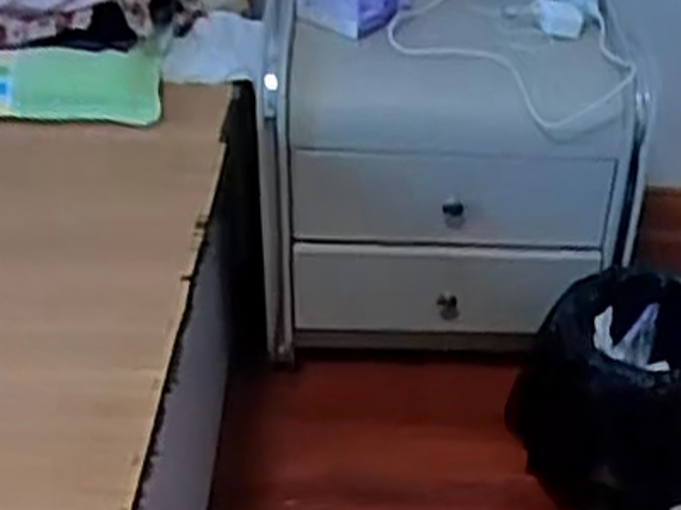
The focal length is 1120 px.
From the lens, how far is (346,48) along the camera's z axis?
1.500 metres

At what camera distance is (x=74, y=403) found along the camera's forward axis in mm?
954

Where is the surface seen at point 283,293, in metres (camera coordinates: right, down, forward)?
(-0.076, 0.052, 1.509)

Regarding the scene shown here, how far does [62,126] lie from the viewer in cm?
138.7

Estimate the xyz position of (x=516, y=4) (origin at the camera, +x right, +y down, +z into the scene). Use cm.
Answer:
(25.3, -36.0, 161.2)

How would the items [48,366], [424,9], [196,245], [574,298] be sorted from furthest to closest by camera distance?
[424,9] → [574,298] → [196,245] → [48,366]

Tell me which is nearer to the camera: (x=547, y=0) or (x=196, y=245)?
(x=196, y=245)

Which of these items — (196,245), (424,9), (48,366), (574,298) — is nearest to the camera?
(48,366)

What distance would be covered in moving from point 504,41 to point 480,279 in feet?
1.088

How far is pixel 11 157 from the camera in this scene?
1476mm

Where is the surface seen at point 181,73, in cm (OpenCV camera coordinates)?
(-19.7, -22.6, 144.4)

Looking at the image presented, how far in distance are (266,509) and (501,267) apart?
0.434m

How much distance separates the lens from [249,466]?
4.847 feet

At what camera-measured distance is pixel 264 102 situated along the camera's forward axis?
4.691 ft

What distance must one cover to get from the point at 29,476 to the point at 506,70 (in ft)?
2.839

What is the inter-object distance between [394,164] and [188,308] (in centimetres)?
45.8

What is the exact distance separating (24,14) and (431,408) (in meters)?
0.719

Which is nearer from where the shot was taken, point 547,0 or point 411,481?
point 411,481

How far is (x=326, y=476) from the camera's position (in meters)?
1.461

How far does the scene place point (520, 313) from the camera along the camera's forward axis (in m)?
1.494

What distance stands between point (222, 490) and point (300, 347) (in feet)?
0.755

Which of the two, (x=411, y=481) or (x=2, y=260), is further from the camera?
(x=411, y=481)

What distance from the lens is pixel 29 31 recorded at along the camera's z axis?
4.651ft
